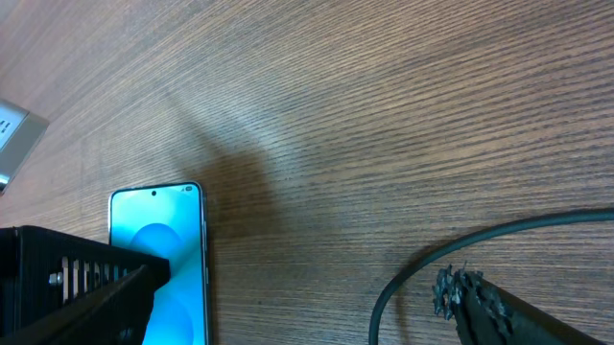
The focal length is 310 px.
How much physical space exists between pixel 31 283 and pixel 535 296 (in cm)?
20.2

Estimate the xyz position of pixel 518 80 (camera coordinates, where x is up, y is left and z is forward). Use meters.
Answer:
(0.036, -0.085, 0.122)

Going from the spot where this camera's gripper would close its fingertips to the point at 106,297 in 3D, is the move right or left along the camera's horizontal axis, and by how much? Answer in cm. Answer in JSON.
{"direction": "left", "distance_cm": 4.7}

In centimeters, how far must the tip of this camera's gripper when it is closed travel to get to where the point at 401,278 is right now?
6.1

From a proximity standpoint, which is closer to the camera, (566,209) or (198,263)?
(566,209)

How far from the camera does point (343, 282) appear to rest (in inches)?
5.95

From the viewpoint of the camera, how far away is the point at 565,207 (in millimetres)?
110

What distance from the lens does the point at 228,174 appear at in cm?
19.8

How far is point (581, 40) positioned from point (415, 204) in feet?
0.278

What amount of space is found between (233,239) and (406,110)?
12.3 centimetres

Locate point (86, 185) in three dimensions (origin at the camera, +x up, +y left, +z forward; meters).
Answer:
(-0.013, 0.208, 0.295)

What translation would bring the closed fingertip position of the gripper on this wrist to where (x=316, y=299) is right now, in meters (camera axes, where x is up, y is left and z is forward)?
(-0.030, -0.006, 0.063)

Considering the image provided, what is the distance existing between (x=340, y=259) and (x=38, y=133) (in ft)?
0.550

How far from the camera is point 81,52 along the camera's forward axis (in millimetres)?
333

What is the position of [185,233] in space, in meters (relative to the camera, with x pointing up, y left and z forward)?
(-0.039, 0.075, 0.198)

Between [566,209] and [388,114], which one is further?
[388,114]

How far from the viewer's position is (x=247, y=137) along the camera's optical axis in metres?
0.193

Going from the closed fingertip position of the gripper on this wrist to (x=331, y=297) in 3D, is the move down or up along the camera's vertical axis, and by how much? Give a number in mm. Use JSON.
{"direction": "down", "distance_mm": 28}

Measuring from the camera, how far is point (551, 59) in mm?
116

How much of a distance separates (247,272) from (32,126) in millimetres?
136

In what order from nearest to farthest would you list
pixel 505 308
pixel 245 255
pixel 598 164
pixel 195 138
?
1. pixel 505 308
2. pixel 598 164
3. pixel 245 255
4. pixel 195 138

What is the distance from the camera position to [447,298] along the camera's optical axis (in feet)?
0.414

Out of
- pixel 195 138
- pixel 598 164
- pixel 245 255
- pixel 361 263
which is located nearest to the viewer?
pixel 598 164

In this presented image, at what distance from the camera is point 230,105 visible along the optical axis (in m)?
0.203

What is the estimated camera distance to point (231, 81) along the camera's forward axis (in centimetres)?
20.6

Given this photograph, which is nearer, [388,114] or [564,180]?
[564,180]

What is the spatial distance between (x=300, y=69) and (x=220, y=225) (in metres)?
0.108
